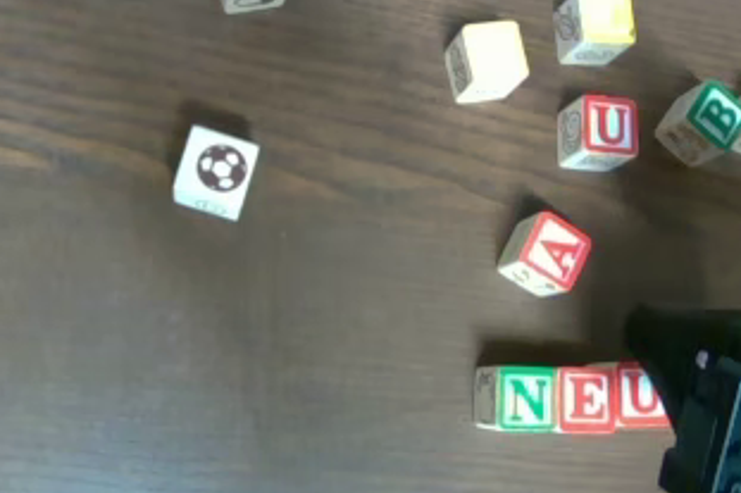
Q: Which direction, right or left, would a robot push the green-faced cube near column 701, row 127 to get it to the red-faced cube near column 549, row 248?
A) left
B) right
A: A
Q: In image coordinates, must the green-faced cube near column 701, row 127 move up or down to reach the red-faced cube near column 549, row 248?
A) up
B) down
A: B
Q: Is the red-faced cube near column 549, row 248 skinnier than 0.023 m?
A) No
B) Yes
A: A
